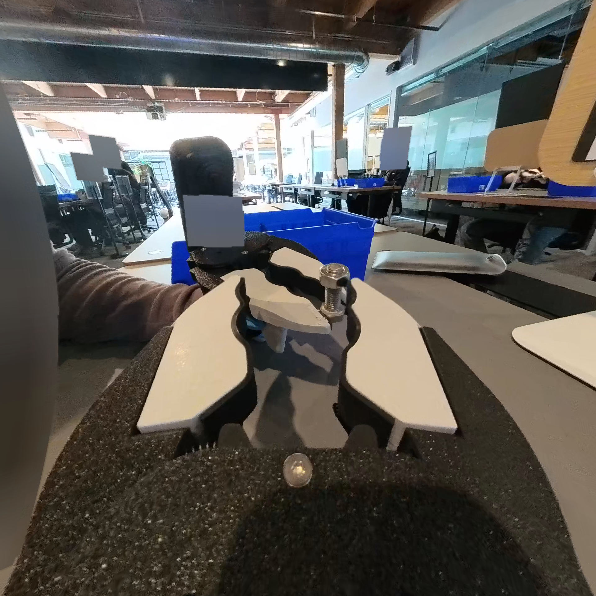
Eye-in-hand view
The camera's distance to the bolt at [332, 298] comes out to 0.15 metres.
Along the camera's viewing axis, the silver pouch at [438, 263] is 0.43 metres out.
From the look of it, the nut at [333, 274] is 0.14 metres from the camera.
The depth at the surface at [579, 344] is 0.24 metres.
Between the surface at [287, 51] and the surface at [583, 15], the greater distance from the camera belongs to the surface at [287, 51].
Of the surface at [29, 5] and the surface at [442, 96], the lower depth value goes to the surface at [29, 5].
